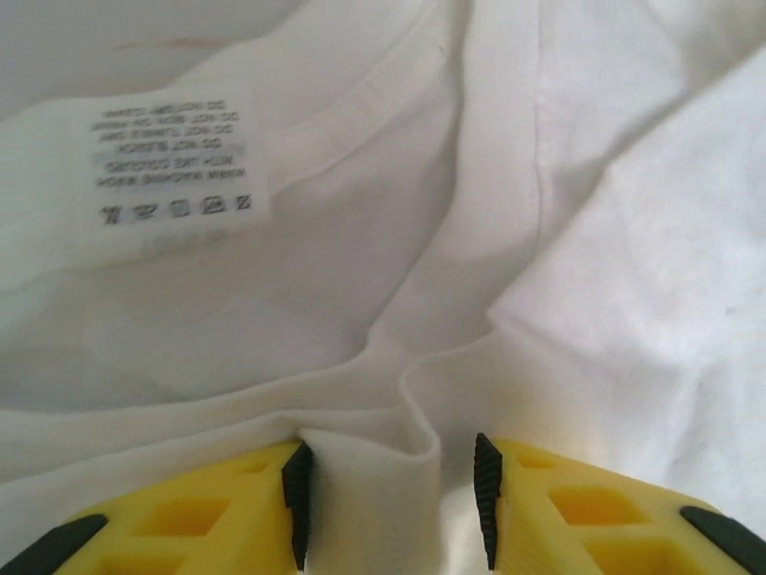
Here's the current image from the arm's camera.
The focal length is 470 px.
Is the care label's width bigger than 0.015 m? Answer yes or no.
yes
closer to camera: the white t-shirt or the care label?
the care label
